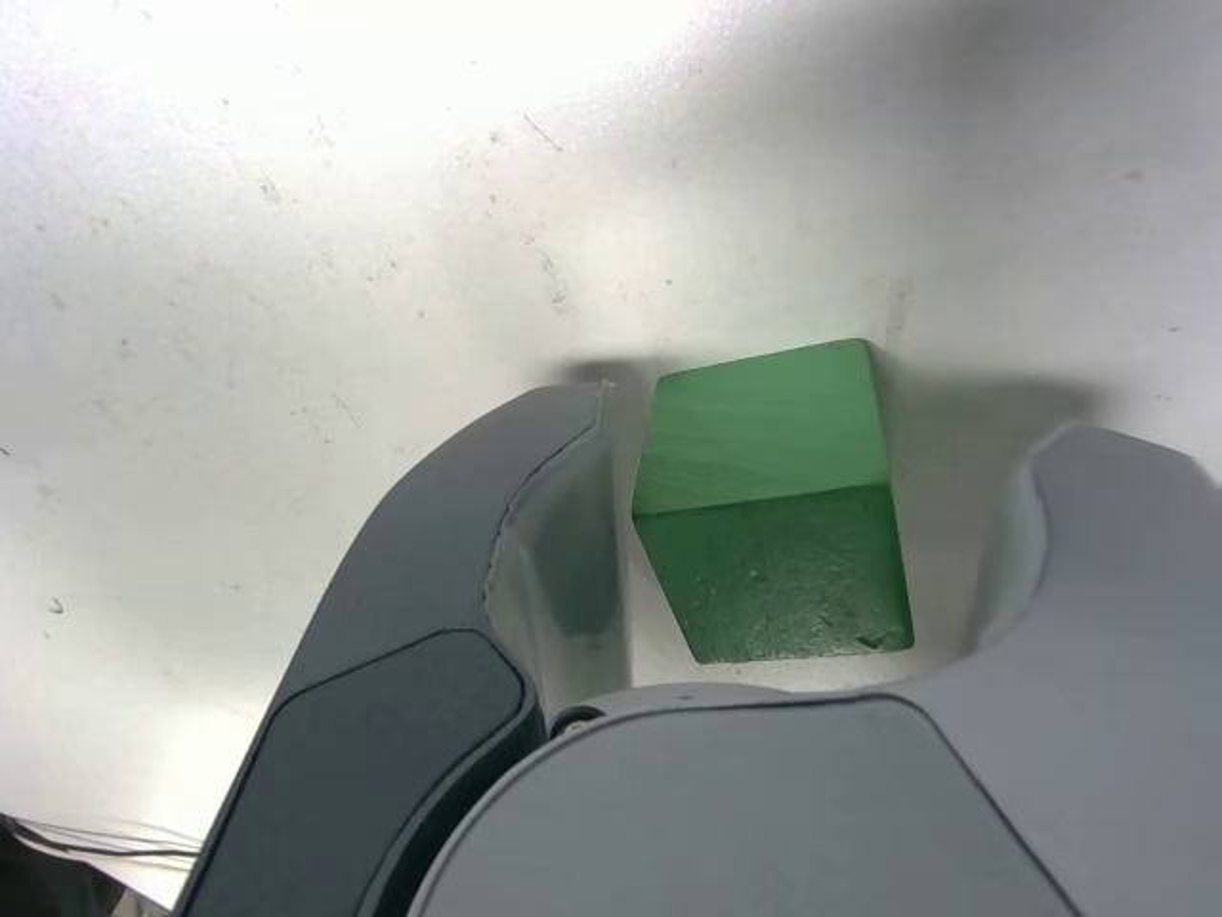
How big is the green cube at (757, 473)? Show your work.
True span: about 5.3 cm
Edges: (741, 362), (785, 658)
Span in pixels = sqrt((785 - 741)^2 + (658 - 362)^2) = 299 px
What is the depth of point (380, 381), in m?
0.160
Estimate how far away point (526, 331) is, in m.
0.146
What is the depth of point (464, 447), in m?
0.103
